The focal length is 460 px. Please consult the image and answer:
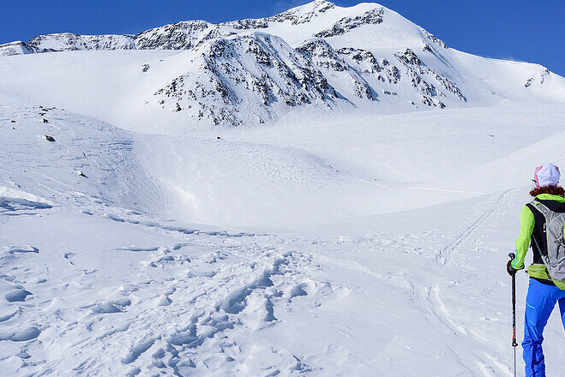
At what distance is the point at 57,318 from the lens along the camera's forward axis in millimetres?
6022

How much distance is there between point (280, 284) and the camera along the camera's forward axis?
26.9ft

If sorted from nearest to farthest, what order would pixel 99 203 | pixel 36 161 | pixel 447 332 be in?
pixel 447 332
pixel 99 203
pixel 36 161

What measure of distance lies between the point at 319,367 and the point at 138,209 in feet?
60.3

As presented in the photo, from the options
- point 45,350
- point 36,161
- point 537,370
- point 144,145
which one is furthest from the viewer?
point 144,145

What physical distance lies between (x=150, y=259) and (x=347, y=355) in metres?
4.94

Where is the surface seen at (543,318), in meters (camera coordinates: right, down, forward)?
(2.48, 1.23, 4.25)

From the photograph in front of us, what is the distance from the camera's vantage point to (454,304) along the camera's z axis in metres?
7.45

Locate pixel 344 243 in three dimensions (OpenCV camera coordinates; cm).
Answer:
(172, 151, 1267)

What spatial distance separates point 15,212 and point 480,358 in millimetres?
9513

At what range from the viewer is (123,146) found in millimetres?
30722

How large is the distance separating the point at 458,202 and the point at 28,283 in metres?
18.1

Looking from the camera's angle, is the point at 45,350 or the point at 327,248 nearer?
the point at 45,350

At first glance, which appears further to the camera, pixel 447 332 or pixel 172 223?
pixel 172 223

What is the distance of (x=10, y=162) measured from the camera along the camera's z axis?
832 inches

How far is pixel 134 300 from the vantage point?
6870 millimetres

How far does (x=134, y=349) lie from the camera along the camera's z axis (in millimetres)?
5147

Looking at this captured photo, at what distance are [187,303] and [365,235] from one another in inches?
326

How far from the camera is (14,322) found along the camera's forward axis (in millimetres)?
5828

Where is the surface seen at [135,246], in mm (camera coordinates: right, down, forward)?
(-2956, 1164, 9735)

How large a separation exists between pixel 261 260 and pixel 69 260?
3524mm

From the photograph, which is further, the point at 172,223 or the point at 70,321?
the point at 172,223

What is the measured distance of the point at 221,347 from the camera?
18.0 ft
